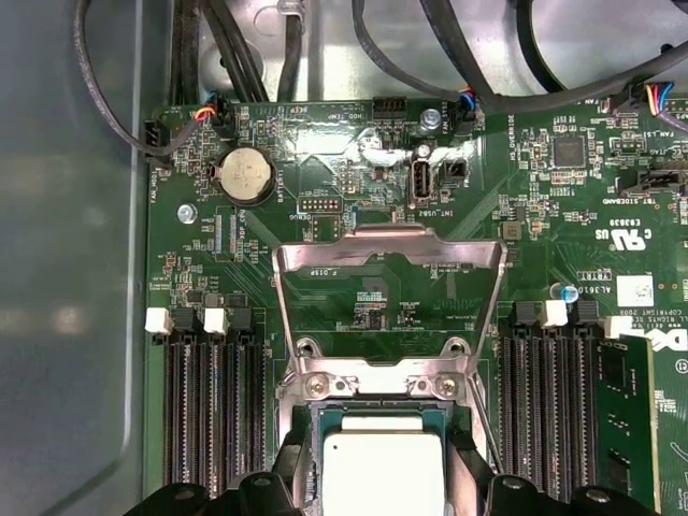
What's the distance from my viewpoint to point (301, 417)?

It's 15.6cm away.

what depth is point (502, 298) at

The camera is 15.8cm from point (502, 298).

How far does point (356, 301) lie from the point of view of this shot?

Point (356, 301) sits about 16.0cm away.

So how far away from us is point (477, 418) in this picture?

15.4cm, roughly.

Find the distance between point (577, 467) and point (356, 301).

About 9.8cm apart.

